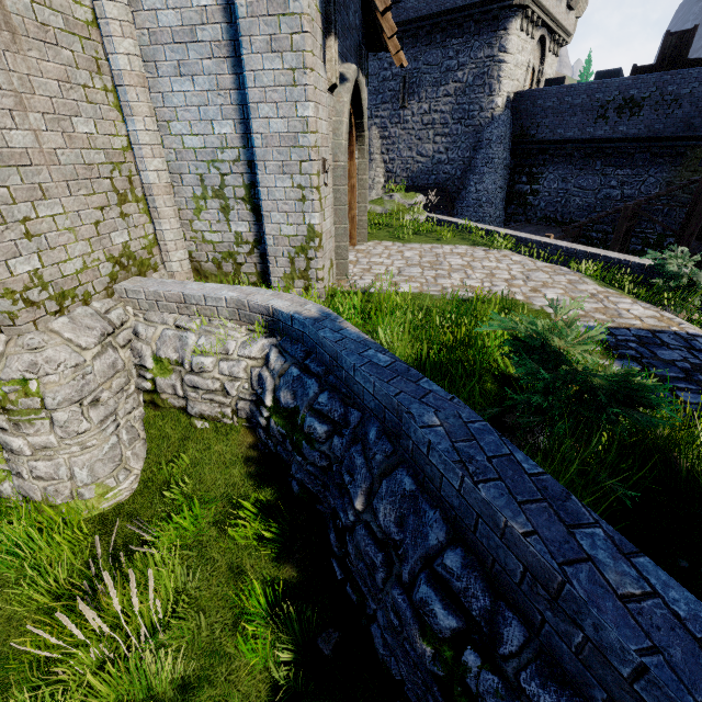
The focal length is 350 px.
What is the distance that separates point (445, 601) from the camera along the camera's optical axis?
224 cm

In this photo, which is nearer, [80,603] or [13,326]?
[80,603]

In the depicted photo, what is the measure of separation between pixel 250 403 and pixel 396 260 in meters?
5.71

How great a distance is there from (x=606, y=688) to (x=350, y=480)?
80.7 inches

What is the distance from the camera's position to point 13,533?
4555 millimetres

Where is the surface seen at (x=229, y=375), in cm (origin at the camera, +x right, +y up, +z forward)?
(-167, -34, 483)

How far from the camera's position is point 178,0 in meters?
4.86

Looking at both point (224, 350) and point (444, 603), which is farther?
point (224, 350)

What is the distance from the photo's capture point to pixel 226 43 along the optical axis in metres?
5.00

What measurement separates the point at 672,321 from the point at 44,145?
929cm

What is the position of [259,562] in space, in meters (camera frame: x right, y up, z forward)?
(-1.09, -2.50, 4.16)

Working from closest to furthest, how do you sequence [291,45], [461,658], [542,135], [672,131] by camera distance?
[461,658] < [291,45] < [672,131] < [542,135]

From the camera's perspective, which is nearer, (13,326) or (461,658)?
(461,658)

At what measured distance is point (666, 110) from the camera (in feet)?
54.1

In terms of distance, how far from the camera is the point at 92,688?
3322mm

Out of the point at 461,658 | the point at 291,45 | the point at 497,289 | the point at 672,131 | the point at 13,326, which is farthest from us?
the point at 672,131

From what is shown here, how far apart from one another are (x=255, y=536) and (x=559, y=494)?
3553 mm

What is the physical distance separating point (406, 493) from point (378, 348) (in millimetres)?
1473

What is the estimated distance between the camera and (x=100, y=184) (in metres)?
5.16

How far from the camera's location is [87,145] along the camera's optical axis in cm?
491

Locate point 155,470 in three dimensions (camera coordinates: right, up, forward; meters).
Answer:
(-2.91, -1.77, 5.22)

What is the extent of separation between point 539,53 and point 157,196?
28428 millimetres

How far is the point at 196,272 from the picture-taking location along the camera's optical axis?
6.84 metres
